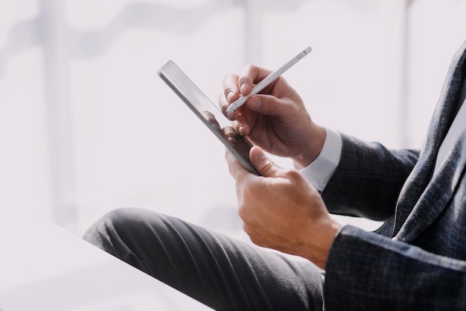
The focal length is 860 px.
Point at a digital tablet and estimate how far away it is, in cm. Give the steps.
Position in the image: (208, 112)
Edges: (164, 65), (258, 174)
Size in the image = sqrt((258 - 164)^2 + (174 - 65)^2) = 144 px
Actual size: about 18.9 cm
Distance = focal length * actual size / size in the image = 860 * 18.9 / 144 = 112.9 cm
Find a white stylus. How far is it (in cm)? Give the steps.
Position in the image: (268, 80)
Edges: (225, 112), (310, 48)
Size in the image = sqrt((310 - 225)^2 + (112 - 48)^2) = 106 px
Actual size: about 15.5 cm
Distance = focal length * actual size / size in the image = 860 * 15.5 / 106 = 125.8 cm
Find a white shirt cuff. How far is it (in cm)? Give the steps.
Position in the image: (324, 161)
Edges: (313, 186), (338, 133)
Size in the image = sqrt((338 - 313)^2 + (186 - 133)^2) = 59 px
Actual size: about 8.9 cm
Distance = focal length * actual size / size in the image = 860 * 8.9 / 59 = 129.7 cm
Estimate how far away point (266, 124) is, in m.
1.344
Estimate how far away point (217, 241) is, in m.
1.211
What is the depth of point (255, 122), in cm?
133.8
